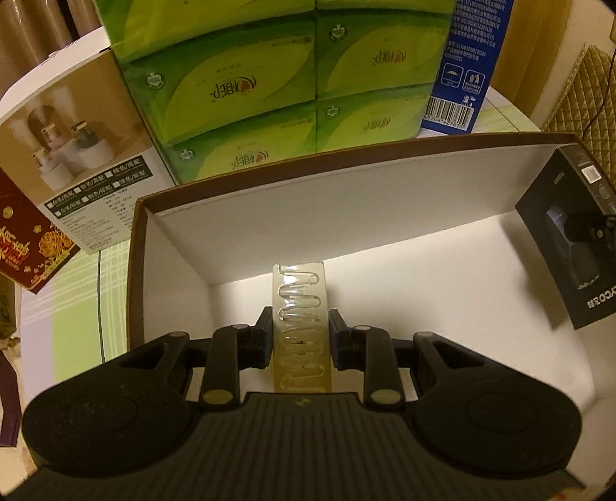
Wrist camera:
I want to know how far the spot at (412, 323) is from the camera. 8.1 in
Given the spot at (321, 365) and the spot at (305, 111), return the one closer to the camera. the spot at (321, 365)
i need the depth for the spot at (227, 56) 6.1 in
